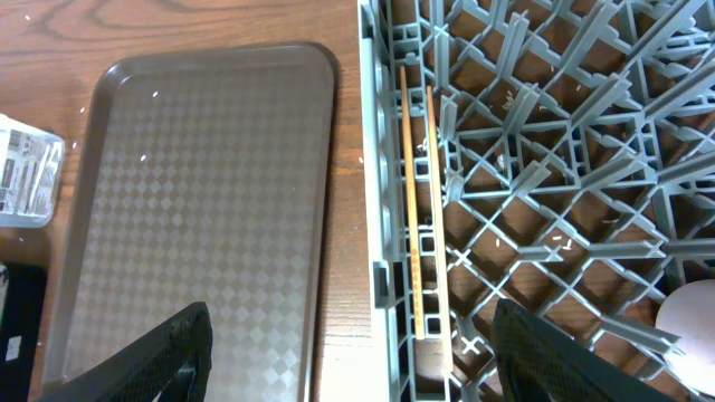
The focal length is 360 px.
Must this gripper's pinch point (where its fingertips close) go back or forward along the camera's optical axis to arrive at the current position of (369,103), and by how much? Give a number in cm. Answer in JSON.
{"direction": "forward", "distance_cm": 15.8}

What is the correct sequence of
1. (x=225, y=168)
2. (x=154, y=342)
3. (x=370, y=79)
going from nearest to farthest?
1. (x=154, y=342)
2. (x=370, y=79)
3. (x=225, y=168)

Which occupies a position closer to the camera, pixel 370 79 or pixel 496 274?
pixel 370 79

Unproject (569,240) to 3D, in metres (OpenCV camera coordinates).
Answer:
(0.176, 0.034, 0.295)

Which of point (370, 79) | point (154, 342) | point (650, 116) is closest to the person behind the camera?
point (154, 342)

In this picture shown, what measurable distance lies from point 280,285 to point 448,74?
24.5 centimetres

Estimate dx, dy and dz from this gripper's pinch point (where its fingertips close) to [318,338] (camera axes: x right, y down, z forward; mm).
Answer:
(-32, 94, 239)

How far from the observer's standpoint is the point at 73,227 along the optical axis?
413 mm

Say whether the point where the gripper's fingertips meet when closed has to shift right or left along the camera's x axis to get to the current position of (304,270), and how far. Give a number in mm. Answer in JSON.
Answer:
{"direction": "left", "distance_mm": 47}

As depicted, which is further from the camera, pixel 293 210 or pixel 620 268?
pixel 293 210

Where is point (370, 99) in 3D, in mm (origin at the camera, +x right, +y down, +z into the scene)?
(11, -69, 253)

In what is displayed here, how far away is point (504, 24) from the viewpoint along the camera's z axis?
322mm

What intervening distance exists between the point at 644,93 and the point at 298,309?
0.345 metres

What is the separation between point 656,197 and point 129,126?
527 mm

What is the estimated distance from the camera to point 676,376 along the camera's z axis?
250 millimetres

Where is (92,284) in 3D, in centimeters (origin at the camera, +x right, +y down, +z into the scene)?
(-29.3, 9.5, 40.1)

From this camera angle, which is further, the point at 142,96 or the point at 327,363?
the point at 142,96

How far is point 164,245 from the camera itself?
1.269 feet

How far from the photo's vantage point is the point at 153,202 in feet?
1.309

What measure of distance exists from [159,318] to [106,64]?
0.324m

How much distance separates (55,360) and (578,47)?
0.590 m

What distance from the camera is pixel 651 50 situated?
0.281m

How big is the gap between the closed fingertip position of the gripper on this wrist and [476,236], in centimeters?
22.5

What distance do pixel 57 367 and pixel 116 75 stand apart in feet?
1.110

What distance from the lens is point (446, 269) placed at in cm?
30.2

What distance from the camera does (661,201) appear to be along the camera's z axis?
0.274 m

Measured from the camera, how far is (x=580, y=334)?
0.281 meters
